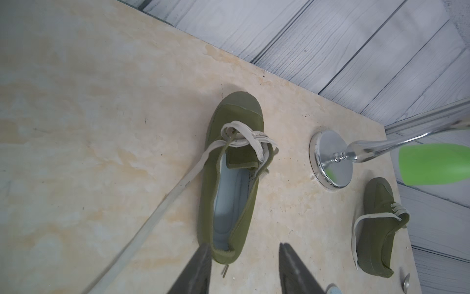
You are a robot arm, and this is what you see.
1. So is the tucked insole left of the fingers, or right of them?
Left, as far as I can tell.
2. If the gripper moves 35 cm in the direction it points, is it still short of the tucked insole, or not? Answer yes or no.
no
